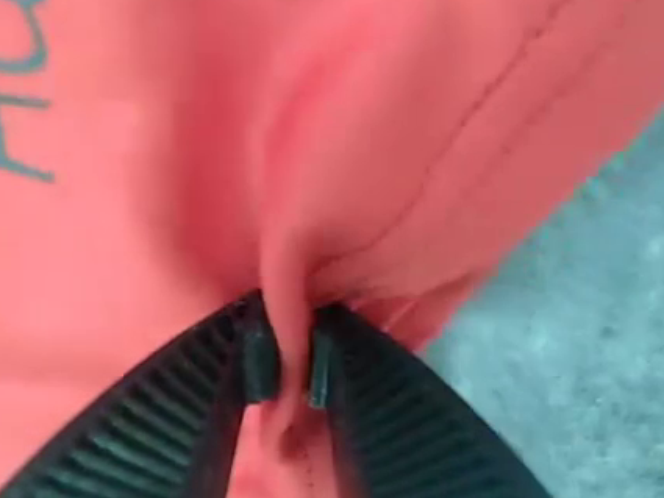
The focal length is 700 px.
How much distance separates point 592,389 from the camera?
132mm

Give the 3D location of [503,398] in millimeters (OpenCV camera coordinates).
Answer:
(32, 28, 135)

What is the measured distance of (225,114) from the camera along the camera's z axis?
11.8 centimetres

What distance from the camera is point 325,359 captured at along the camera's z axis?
119 mm

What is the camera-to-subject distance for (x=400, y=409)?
0.102 m

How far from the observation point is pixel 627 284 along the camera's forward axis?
0.393 ft

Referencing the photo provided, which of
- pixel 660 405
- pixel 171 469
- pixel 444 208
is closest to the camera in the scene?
pixel 171 469

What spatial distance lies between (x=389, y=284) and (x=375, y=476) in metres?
0.038

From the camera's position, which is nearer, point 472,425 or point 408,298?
point 472,425

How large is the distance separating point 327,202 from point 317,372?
0.095 ft

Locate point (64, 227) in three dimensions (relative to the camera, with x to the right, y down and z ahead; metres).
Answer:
(-0.049, -0.004, 0.130)

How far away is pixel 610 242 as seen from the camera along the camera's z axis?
0.116 meters

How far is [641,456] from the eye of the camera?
0.141 metres

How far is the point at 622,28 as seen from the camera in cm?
9.4

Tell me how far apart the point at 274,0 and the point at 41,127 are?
0.047 m

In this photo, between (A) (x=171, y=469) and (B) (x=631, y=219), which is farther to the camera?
(B) (x=631, y=219)

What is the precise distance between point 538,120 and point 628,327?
4.5cm

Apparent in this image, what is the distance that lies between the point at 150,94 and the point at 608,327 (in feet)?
0.289

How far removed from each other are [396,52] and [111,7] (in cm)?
4.5

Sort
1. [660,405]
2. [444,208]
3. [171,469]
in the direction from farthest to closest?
[660,405], [444,208], [171,469]

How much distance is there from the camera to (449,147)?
0.351ft

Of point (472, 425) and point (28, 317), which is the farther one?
point (28, 317)

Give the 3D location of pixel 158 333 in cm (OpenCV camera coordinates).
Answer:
(-3.4, 1.6, 13.9)
